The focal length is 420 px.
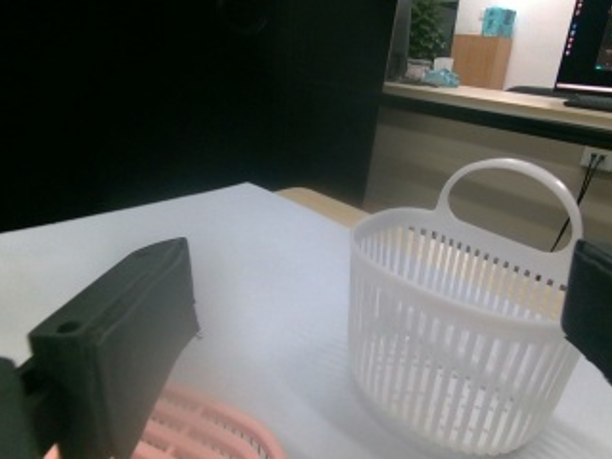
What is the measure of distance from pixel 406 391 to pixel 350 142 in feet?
3.971

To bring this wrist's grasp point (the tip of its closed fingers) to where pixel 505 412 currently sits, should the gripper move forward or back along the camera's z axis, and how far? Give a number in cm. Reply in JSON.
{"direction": "forward", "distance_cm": 8.5}

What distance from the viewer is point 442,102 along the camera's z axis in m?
1.177

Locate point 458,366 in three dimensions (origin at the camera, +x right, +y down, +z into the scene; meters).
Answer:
(0.072, 0.065, 0.191)

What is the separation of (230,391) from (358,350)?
81 mm

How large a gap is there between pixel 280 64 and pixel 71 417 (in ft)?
3.927

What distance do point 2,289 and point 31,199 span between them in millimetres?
606

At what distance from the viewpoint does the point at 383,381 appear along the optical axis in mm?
226

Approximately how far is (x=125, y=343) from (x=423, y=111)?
4.095ft

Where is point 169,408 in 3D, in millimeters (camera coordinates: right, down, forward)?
(-62, 82, 197)

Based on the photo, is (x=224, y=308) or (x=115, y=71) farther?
(x=115, y=71)

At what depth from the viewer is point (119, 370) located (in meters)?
0.067

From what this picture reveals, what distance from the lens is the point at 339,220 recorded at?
0.559m

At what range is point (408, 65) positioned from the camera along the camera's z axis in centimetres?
205.1

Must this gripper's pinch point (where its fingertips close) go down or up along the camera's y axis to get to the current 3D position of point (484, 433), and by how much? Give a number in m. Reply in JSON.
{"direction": "down", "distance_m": 0.097}

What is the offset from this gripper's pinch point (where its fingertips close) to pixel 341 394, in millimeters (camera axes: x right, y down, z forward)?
(4, 94, 141)

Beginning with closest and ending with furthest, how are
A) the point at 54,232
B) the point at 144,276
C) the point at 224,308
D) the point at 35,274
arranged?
the point at 144,276, the point at 224,308, the point at 35,274, the point at 54,232

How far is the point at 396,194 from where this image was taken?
174.5 cm

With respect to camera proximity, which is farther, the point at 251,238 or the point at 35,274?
the point at 251,238

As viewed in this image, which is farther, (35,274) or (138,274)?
(35,274)

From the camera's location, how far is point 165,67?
3.204ft

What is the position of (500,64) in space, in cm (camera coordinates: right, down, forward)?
(148.9, -127.0, 305.9)

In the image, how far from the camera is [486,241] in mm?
253

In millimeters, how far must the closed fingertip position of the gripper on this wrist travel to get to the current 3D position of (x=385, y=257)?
178

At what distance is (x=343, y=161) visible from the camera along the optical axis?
1372mm

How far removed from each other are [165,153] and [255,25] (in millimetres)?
403

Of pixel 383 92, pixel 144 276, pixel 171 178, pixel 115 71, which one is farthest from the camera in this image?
pixel 383 92
